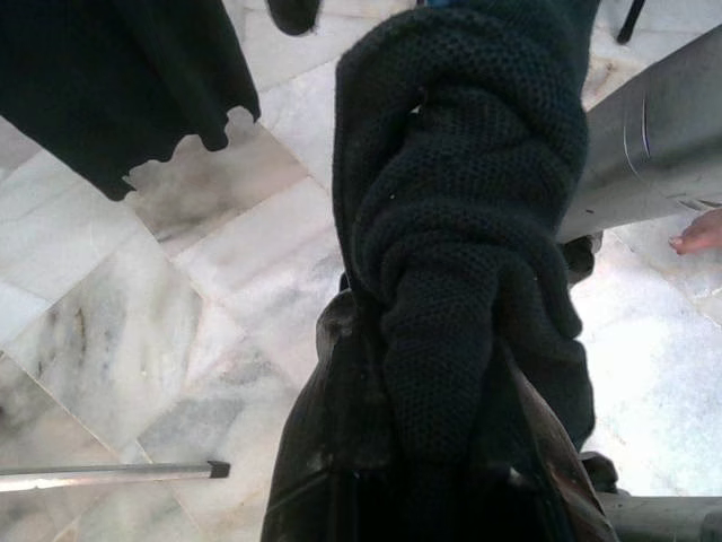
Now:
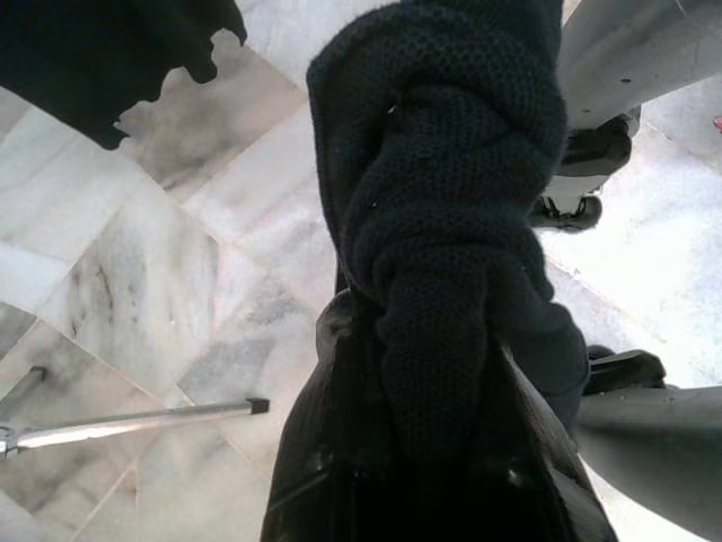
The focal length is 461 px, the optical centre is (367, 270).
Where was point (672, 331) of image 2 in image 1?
[632, 433]
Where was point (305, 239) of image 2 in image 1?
[287, 306]
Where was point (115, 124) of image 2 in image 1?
[124, 178]
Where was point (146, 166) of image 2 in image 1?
[144, 217]
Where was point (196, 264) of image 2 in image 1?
[178, 318]
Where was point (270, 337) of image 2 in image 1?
[240, 398]
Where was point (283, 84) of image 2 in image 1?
[287, 158]
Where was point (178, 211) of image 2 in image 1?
[168, 264]
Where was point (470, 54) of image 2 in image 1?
on the gripper
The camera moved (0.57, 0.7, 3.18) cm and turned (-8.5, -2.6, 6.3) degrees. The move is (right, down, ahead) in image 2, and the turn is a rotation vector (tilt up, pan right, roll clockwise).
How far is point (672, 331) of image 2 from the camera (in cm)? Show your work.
Match in image 1: (632, 433)
Lens distortion: small
Without the rotation = (632, 433) rotated by (8.5, 2.6, -6.3) degrees = (663, 332)
Parallax in x = 663 - 672 = -9 px, too small to triangulate
Estimated depth ≈ 71.3 cm
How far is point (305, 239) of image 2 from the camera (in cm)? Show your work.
Match in image 1: (287, 306)
Lens distortion: small
Without the rotation = (287, 306) rotated by (8.5, 2.6, -6.3) degrees = (309, 245)
Parallax in y = 245 - 239 = 6 px, too small to triangulate
Estimated depth ≈ 82.0 cm
